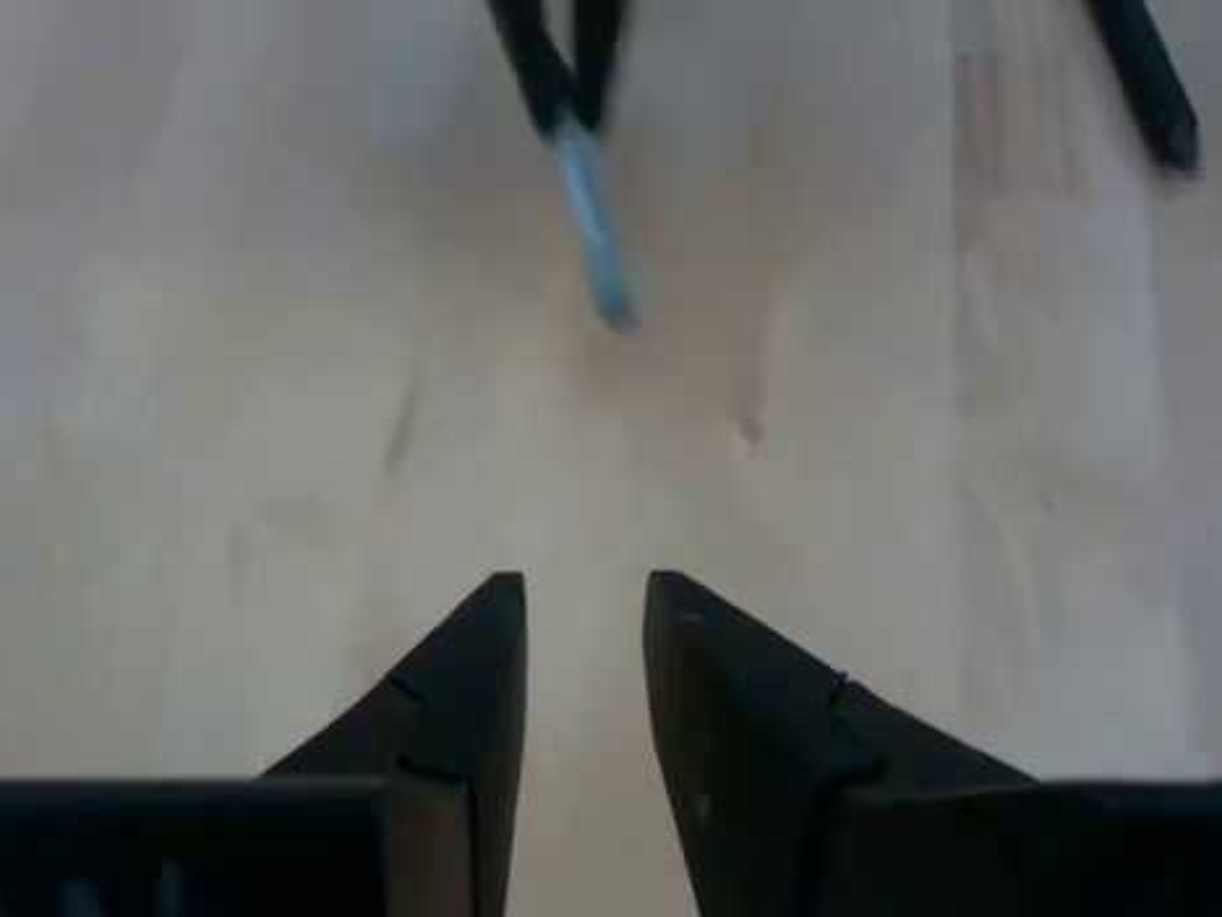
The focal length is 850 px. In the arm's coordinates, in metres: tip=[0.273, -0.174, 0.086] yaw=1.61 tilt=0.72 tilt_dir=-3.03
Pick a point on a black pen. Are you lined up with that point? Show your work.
Black pen: pixel (1155, 92)
Where the gripper would land, going straight down: (576, 706)
Error right in the picture ≈ 0.158 m
Error up in the picture ≈ 0.153 m
Picture right, in the arm's axes = (cos(yaw), sin(yaw)) = (cos(1.61), sin(1.61)) = (-0.039, 0.999)
Picture up, in the arm's axes = (-sin(yaw), cos(yaw)) = (-0.999, -0.039)
Move = error right × picture right + error up × picture up = 0.158 × (-0.039, 0.999) + 0.153 × (-0.999, -0.039) = (-0.159, 0.152) m
New position = tip + move = (0.273, -0.174) + (-0.159, 0.152) = (0.114, -0.022) m
Distance to move = √((-0.159)² + 0.152²) = 0.220 m
Lined up (within 0.02 m)? 0.220 ≥ 0.02, so no
